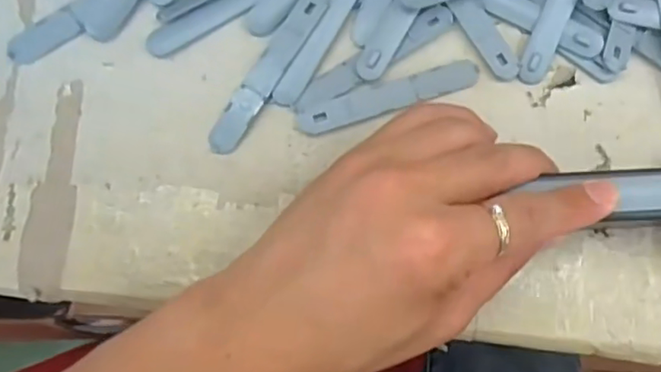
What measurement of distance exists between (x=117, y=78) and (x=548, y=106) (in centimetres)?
22.2

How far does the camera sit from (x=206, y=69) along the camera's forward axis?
31.1 centimetres

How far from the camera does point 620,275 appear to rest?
10.71 inches

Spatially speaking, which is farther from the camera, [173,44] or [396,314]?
[173,44]

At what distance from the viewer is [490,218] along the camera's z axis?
209 mm

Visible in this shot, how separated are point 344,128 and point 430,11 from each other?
7.7 centimetres

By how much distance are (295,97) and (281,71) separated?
0.050 ft

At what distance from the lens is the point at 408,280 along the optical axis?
7.99 inches

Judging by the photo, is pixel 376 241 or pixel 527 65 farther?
pixel 527 65

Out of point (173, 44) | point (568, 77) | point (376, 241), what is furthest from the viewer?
point (173, 44)

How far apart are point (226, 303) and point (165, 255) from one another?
0.256ft

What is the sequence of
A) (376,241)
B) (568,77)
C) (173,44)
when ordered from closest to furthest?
1. (376,241)
2. (568,77)
3. (173,44)

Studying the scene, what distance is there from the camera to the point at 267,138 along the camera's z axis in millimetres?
301

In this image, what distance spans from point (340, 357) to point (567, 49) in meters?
0.188

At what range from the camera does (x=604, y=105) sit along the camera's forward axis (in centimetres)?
28.3

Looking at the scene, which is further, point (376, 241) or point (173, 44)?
point (173, 44)

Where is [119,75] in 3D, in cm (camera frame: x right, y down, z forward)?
(-10.5, -5.7, 31.3)

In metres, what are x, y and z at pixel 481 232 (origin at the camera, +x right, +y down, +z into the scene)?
(0.055, 0.017, 0.205)

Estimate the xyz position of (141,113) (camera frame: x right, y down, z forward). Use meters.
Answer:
(-0.093, -0.038, 0.310)

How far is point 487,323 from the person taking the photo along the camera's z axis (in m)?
0.276

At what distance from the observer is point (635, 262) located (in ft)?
0.889

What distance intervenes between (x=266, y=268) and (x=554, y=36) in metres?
0.184

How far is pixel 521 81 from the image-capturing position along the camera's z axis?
28.9cm
